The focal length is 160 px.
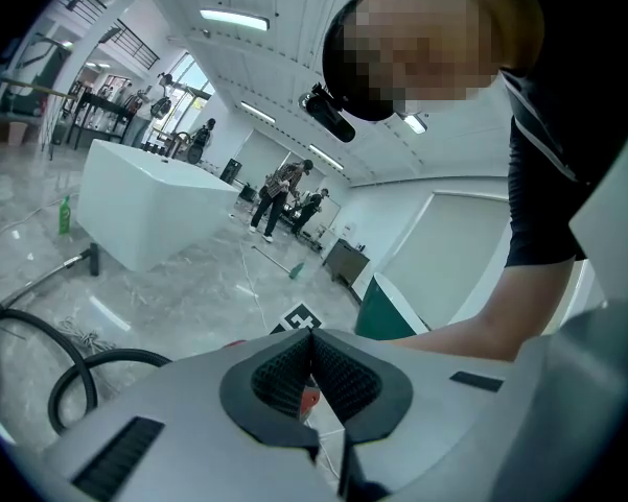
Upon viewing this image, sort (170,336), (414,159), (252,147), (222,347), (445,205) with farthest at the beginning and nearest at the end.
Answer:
(252,147) > (414,159) > (445,205) > (222,347) > (170,336)

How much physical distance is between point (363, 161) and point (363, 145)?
0.729m

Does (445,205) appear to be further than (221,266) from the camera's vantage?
Yes

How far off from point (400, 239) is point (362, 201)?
86.95 inches

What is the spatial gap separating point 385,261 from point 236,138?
5554 millimetres

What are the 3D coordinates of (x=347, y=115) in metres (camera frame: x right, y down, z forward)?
(0.677, -2.697, 2.550)

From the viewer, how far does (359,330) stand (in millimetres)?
1643

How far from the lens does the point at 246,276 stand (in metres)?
1.403

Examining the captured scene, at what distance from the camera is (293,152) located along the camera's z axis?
452.2 centimetres

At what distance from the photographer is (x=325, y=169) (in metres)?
4.727

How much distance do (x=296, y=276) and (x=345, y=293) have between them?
1.162 metres

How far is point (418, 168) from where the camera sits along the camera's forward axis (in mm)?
2593

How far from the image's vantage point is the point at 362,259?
3.080 metres

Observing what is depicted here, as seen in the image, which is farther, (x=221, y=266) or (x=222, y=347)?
(x=221, y=266)

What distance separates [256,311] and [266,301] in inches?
7.39

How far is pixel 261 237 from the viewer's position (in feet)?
8.900

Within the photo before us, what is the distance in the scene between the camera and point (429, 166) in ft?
8.042

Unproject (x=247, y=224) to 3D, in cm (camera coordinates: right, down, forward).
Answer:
(-125.0, -49.4, 280.3)

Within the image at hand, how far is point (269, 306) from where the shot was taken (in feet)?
4.061

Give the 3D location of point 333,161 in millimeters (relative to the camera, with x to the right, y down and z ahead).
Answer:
(604, -2700, 4371)

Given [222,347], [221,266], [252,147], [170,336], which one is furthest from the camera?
[252,147]

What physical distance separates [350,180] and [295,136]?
2253mm

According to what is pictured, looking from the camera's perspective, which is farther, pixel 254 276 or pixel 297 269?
pixel 297 269
